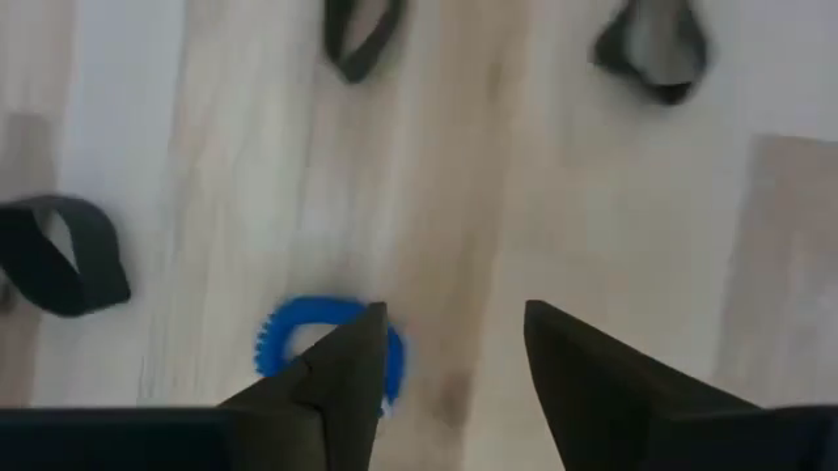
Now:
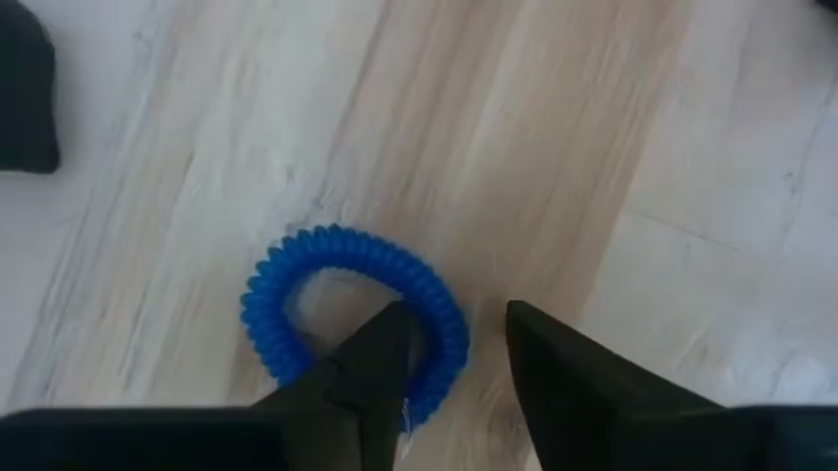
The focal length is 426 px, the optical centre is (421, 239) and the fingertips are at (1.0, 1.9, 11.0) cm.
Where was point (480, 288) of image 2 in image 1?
[409, 321]
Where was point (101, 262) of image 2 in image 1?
[167, 349]
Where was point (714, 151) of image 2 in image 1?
[553, 195]
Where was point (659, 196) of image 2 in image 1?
[520, 233]
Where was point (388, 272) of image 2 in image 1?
[343, 318]
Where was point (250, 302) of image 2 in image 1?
[260, 358]
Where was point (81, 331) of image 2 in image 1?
[164, 397]
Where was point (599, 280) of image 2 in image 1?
[490, 302]
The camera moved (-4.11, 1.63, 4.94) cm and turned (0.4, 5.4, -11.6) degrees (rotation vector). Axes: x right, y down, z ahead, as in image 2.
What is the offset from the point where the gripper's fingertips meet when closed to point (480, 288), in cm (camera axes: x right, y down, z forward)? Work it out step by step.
Match in image 1: (409, 321)
Lens distortion: small
With the camera's turn undone = (409, 321) rotated by (-0.4, -5.4, 11.6) degrees = (352, 317)
Disparity in x = 352 - 480 = -128 px
Pixels from centre = 352 - 421 = -69 px
Depth = (focal length * move right - pixels from centre * move ahead) / disparity = (426 * (-4.11) - (-69) * 4.94) / (-128) = (-1750.86 - (-340.86)) / (-128) = -1410 / (-128) = 11.0 cm
Right of the camera = (x - centre x) * depth / focal length = (480 - 421) * 11.0 / 426 = 1.5 cm
Down from the camera = (y - centre y) * depth / focal length = (288 - 239) * 11.0 / 426 = 1.3 cm
Offset = (right, down, depth) - fingertips = (1.5, 1.3, 11.0) - (1.0, 1.9, 11.0) = (0.5, -0.6, 0.0) cm
Between the fingers? yes
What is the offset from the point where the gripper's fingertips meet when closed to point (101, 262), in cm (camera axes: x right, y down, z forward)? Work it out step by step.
Match in image 1: (167, 349)
Lens distortion: small
With the camera's turn undone = (167, 349) rotated by (-0.4, -5.4, 11.6) degrees = (90, 298)
Disparity in y = 298 - 262 = 36 px
Pixels from centre = 298 - 239 = 59 px
Depth = (focal length * move down - pixels from centre * move ahead) / disparity = (426 * 1.63 - 59 * 4.94) / 36 = (694.38 - 291.46) / 36 = 402.92 / 36 = 11.2 cm
Right of the camera ~ -8.6 cm
Down from the camera ~ 0.6 cm
Offset = (right, down, depth) - fingertips = (-8.6, 0.6, 11.2) - (1.0, 1.9, 11.0) = (-9.6, -1.3, 0.2) cm
Between the fingers? no
